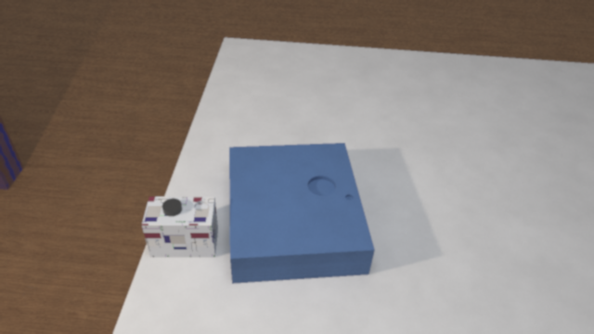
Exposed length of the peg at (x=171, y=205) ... 0.8 centimetres
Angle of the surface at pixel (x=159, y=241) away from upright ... 0°
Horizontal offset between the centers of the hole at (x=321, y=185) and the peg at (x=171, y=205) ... 18.7 centimetres
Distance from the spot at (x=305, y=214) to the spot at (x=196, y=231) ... 13.0 centimetres
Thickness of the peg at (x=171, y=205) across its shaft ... 2.2 centimetres
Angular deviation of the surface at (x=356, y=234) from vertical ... 90°
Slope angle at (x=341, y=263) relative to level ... 90°
